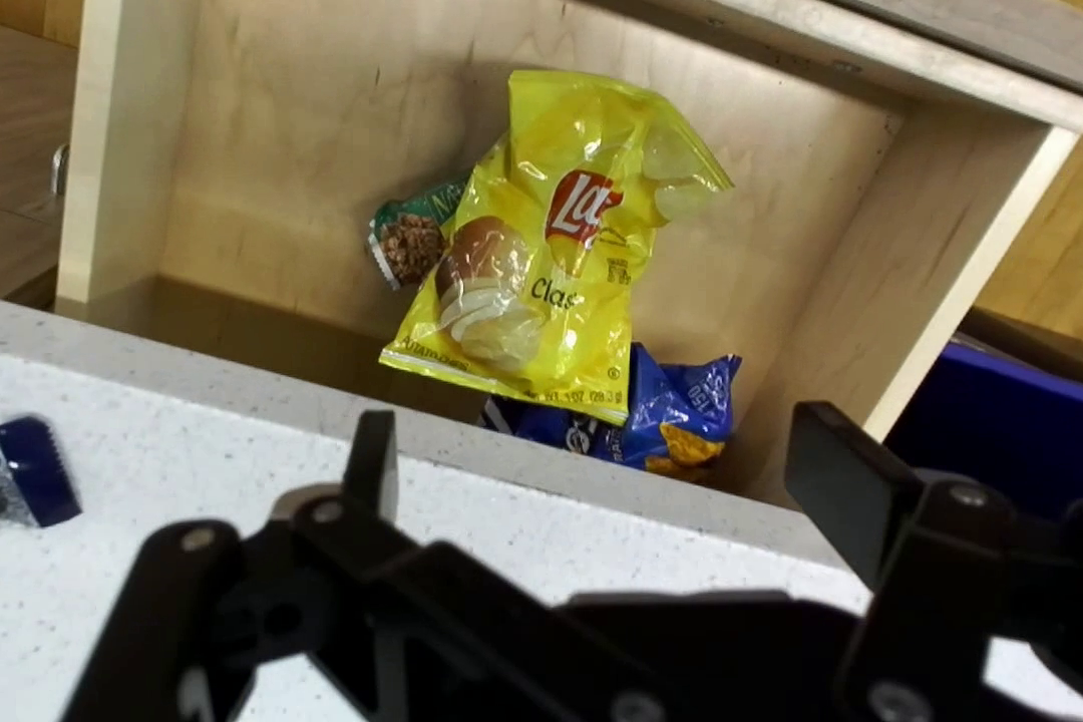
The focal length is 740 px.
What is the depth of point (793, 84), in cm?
36.2
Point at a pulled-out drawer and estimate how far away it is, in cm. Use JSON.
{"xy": [289, 120], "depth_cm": 36.9}
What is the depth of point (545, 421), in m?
0.390
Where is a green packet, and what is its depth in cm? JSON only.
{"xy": [414, 236], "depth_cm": 36.8}
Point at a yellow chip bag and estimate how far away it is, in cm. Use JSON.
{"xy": [555, 261], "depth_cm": 34.1}
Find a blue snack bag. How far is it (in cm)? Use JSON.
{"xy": [680, 401], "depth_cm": 38.5}
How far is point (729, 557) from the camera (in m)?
0.289
